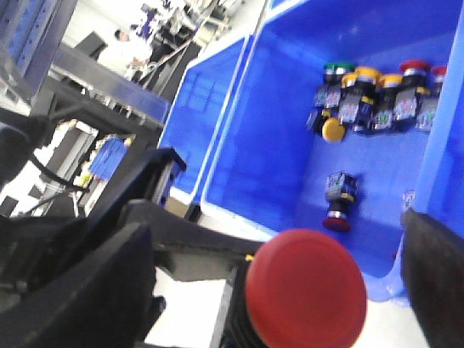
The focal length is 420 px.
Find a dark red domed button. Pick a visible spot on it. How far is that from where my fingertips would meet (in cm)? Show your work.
Where the fingertips would meet: pixel (279, 249), depth ≈ 11.7 cm
Dark red domed button: pixel (304, 284), depth ≈ 12.3 cm
Ahead = object depth - fingertip depth = 12.3 - 11.7 = 0.6 cm
Right of the fingertips ≈ 0.7 cm
Down from the fingertips ≈ 1.2 cm
Total distance = √(ahead² + right² + down²) = √(0.6² + 0.7² + 1.2²) = 1.5 cm
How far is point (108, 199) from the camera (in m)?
0.21
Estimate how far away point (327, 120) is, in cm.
67.2
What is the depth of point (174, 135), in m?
1.07
